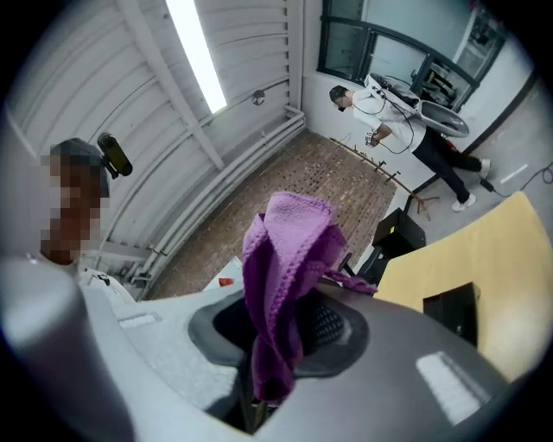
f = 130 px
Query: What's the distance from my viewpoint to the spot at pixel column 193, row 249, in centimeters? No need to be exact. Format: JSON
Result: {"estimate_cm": 182}
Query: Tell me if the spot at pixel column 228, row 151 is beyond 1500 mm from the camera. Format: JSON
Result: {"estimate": true}
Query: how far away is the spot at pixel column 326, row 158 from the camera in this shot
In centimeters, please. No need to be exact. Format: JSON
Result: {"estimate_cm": 220}
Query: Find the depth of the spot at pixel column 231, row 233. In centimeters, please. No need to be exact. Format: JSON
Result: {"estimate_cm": 186}
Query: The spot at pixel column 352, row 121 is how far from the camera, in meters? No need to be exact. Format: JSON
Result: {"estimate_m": 1.71}
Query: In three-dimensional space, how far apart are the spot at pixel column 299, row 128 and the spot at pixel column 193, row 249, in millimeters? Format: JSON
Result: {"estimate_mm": 2950}
